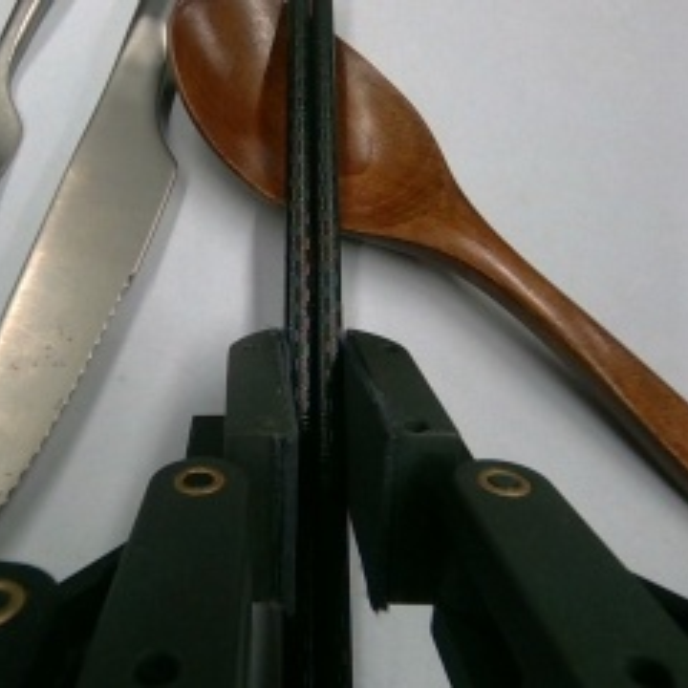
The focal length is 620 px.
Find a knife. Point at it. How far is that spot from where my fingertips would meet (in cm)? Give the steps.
Where the fingertips would meet: at (311, 384), depth: about 11.4 cm
Knife: at (116, 184), depth: about 12.6 cm
Ahead = object depth - fingertip depth = 12.6 - 11.4 = 1.2 cm
Right of the fingertips: about -3.8 cm
Down from the fingertips: about -4.0 cm
Straight-line distance = sqrt(ahead^2 + right^2 + down^2) = sqrt(1.2^2 + (-3.8)^2 + (-4.0)^2) = 5.6 cm
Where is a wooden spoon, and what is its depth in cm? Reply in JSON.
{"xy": [408, 210], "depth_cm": 11.4}
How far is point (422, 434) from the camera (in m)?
0.069
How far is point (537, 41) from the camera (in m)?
0.154
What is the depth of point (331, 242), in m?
0.099
